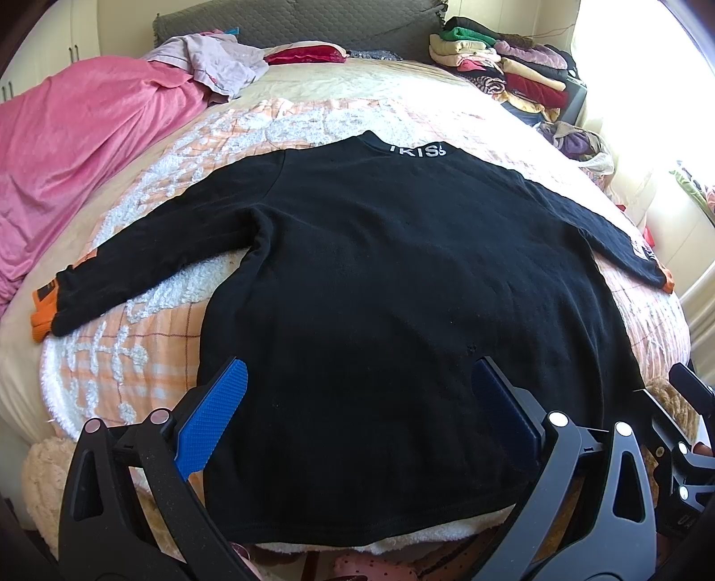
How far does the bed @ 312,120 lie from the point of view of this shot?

46.8 centimeters

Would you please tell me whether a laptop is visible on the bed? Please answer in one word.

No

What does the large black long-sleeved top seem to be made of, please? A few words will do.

Soft knitted fabric

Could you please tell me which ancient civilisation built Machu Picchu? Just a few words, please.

The Inca civilisation

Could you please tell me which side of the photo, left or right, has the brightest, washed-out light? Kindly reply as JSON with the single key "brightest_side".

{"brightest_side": "right"}

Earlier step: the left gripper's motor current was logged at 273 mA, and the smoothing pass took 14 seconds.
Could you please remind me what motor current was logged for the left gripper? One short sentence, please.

The left gripper's motor current was logged at 273 mA.

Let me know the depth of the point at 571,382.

17.6 centimeters

